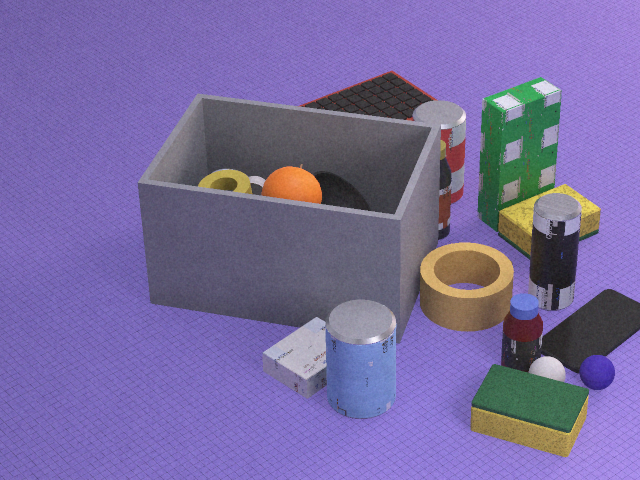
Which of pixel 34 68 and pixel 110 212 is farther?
pixel 34 68

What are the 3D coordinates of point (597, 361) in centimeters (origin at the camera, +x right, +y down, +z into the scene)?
(29.7, 13.0, 171.3)

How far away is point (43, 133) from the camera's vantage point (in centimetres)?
218.8

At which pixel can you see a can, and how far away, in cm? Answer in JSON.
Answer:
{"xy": [361, 358], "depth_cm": 164.9}

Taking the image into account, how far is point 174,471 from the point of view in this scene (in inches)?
64.77

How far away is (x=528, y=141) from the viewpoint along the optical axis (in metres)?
1.924

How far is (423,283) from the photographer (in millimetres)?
1825

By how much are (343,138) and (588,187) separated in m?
0.355

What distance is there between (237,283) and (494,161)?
0.352m

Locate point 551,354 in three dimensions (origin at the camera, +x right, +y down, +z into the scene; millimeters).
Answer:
(256, 127, 1771)

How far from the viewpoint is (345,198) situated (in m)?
1.904

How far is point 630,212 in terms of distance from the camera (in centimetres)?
200.3

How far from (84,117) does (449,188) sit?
1.879ft

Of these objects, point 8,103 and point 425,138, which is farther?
point 8,103

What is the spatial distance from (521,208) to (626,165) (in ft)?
0.714

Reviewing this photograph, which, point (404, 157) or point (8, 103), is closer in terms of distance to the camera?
point (404, 157)

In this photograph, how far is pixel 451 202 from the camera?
2.019 metres

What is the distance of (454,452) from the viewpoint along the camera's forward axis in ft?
5.441
